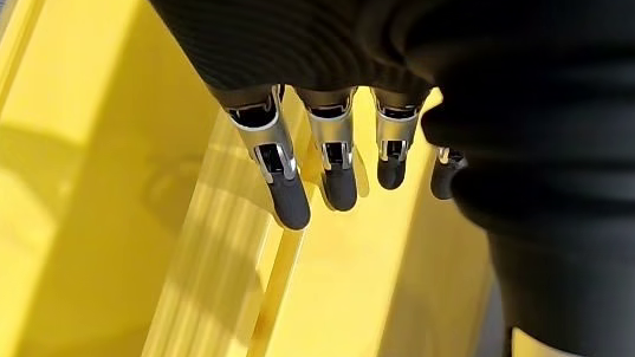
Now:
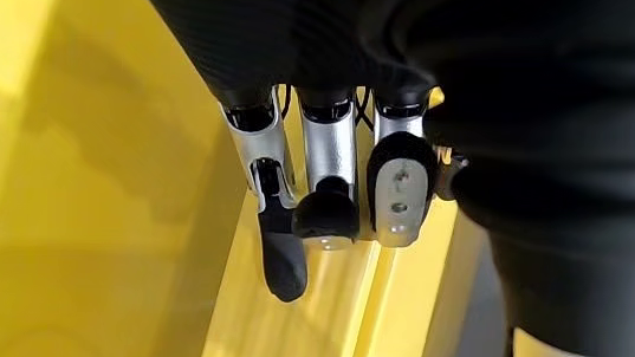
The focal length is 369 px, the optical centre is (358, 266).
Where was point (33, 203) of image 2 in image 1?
[68, 238]
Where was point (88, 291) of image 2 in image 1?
[107, 314]
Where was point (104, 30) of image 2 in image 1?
[137, 102]
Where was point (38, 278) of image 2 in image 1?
[66, 300]
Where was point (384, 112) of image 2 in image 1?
on the gripper
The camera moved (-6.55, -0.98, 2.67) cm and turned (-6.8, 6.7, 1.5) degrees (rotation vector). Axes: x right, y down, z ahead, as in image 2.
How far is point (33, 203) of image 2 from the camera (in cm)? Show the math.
In image 1: (68, 238)
Lens distortion: small
Corrected for the turn = (68, 238) rotated by (6.8, -6.7, -1.5) degrees = (-16, 197)
Parallax in x = -16 - 33 = -49 px
Pixels from centre = -16 - 358 = -374 px
Depth = (focal length · move right - pixels from centre · move ahead) / parallax = (369 · (-6.55) - (-374) · 2.67) / (-49) = (-2416.95 - (-998.58)) / (-49) = -1418.37 / (-49) = 28.9 cm
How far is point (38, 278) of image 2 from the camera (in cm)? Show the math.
In image 1: (66, 300)
Lens distortion: small
Corrected for the turn = (66, 300) rotated by (6.8, -6.7, -1.5) degrees = (-9, 266)
Parallax in x = -9 - 38 = -47 px
Pixels from centre = -9 - 358 = -367 px
Depth = (focal length · move right - pixels from centre · move ahead) / parallax = (369 · (-6.55) - (-367) · 2.67) / (-47) = (-2416.95 - (-979.89)) / (-47) = -1437.06 / (-47) = 30.6 cm
